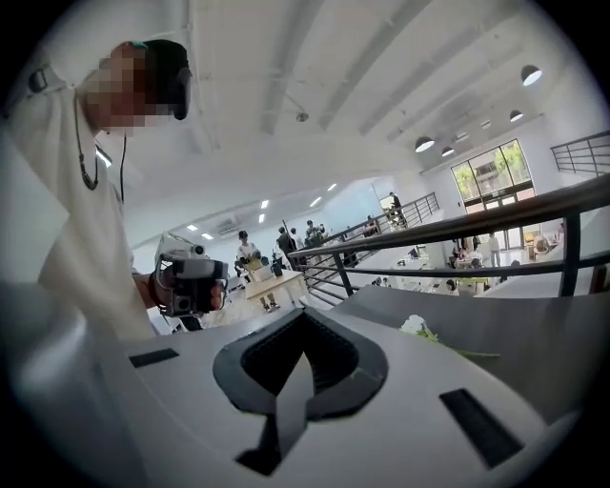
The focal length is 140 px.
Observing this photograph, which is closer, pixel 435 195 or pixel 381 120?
pixel 381 120

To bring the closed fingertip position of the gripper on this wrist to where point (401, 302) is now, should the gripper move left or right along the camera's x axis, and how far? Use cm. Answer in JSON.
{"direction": "right", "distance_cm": 40.8}

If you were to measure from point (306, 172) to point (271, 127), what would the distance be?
989 mm

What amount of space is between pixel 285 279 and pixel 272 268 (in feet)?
1.62

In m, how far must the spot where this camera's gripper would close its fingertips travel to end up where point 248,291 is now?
2.01

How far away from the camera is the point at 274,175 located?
228.7cm

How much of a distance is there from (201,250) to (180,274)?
0.11 m

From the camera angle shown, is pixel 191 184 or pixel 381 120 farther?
pixel 381 120

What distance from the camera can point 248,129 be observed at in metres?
1.85

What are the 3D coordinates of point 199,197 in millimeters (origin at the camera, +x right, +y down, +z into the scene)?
(-1615, -687, 1894)

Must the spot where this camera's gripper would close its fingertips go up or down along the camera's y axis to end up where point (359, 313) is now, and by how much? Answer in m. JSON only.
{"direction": "down", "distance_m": 0.257}

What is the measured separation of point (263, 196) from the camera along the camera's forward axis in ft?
7.39

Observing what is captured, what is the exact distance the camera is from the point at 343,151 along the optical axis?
8.920 ft

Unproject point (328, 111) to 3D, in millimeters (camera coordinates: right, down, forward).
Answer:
(423, -2268, 1985)

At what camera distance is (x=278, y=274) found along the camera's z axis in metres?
2.13

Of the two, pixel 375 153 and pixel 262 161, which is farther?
pixel 375 153

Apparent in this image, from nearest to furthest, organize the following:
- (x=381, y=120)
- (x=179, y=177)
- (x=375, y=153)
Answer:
(x=179, y=177), (x=381, y=120), (x=375, y=153)

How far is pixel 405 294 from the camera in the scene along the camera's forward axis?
537mm

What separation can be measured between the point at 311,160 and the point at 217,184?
66.87 inches

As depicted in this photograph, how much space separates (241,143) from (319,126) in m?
1.48

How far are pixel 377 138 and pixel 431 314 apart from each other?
408.6 centimetres

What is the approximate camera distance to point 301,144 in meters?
2.42

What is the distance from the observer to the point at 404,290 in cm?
56.5

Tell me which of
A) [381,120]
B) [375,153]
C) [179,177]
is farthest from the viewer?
[375,153]

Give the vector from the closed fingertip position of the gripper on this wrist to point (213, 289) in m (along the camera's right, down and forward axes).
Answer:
(-0.134, 0.021, 0.091)

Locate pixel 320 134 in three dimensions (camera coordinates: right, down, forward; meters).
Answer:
(0.340, -2.188, 2.529)

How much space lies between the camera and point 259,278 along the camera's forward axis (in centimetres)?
219.5
